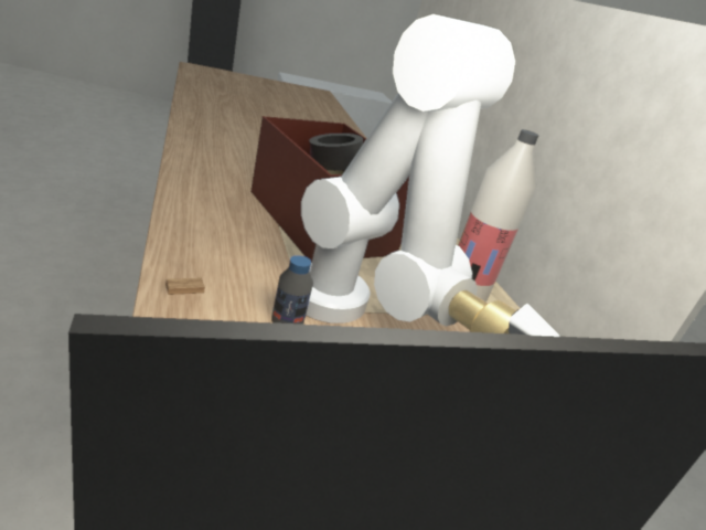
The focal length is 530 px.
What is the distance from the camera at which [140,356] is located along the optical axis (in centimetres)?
34.9

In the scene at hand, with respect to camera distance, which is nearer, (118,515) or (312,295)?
(118,515)

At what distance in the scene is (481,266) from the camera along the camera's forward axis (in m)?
0.927

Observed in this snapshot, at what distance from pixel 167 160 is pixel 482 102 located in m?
0.818

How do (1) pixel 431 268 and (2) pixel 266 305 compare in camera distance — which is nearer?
(1) pixel 431 268

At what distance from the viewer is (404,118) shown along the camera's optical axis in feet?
2.089

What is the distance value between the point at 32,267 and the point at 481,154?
157.8cm

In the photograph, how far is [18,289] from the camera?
67.93 inches

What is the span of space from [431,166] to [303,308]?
27.4cm

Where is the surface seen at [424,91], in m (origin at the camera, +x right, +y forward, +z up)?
(0.080, 0.590, 0.195)

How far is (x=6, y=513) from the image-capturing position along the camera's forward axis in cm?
111.2

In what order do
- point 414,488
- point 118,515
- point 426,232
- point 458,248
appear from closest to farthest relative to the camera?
point 118,515
point 414,488
point 426,232
point 458,248

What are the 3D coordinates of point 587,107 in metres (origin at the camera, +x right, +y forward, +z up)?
(0.548, 1.229, 0.367)

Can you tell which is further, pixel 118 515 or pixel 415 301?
pixel 415 301

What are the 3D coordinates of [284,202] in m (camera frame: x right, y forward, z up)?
(-0.134, 1.024, 0.121)

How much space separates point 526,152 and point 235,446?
66.1 cm

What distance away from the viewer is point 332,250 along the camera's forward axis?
774 millimetres

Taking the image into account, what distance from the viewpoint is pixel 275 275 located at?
35.05 inches

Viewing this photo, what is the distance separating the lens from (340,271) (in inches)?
31.07

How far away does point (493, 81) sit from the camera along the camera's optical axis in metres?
0.600

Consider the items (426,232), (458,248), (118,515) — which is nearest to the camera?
(118,515)

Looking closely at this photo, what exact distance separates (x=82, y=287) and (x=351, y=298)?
1.364m

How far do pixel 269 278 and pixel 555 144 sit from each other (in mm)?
853
